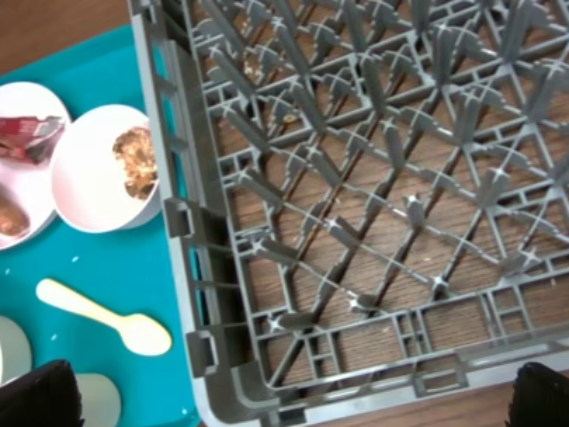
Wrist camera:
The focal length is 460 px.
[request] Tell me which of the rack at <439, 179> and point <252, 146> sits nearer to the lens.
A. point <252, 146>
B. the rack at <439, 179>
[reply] B.
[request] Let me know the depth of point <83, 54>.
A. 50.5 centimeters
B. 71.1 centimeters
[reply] A.
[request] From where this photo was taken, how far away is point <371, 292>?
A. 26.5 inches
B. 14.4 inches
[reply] B.
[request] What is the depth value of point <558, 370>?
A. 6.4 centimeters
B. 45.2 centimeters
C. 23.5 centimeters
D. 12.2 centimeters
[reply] C.
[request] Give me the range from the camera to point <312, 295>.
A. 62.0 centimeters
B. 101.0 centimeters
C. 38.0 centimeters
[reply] C.
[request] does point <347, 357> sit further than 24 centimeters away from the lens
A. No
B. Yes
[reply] B.
